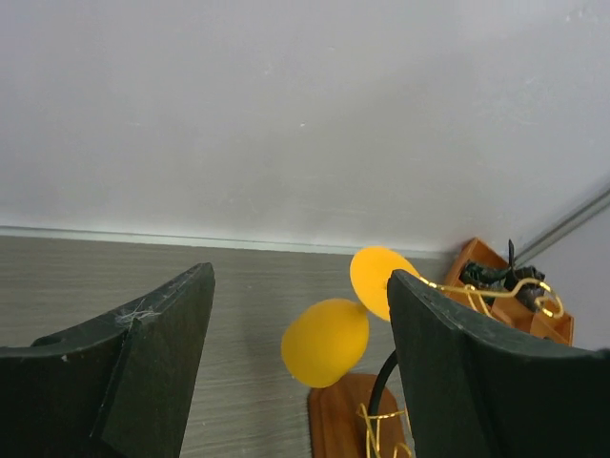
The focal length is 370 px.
what is distance of the spot at pixel <421, 58> to the camera
43.9 centimetres.
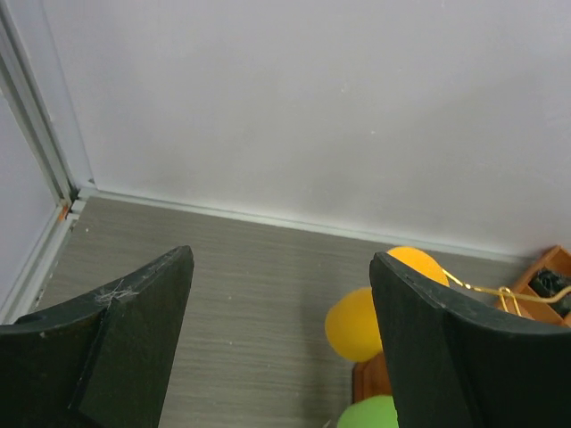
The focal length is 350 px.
what is distance of the spot at pixel <226, 275> to the camera
58.7 centimetres.
